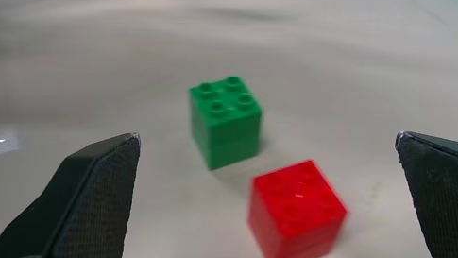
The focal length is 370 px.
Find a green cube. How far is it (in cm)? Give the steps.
Location: (226, 113)
Endpoints: (214, 82), (240, 160)
Size in the image = sqrt((240 - 214)^2 + (160 - 82)^2) = 82 px
True size ≈ 4.5 cm
Depth = focal length * true size / size in the image = 370 * 4.5 / 82 = 20.3 cm
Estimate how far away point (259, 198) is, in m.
0.156
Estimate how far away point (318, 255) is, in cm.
16.3
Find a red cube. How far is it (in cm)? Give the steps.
Location: (297, 215)
Endpoints: (276, 170), (316, 257)
Size in the image = sqrt((316 - 276)^2 + (257 - 170)^2) = 96 px
True size ≈ 4.1 cm
Depth = focal length * true size / size in the image = 370 * 4.1 / 96 = 15.8 cm
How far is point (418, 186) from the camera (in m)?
0.091
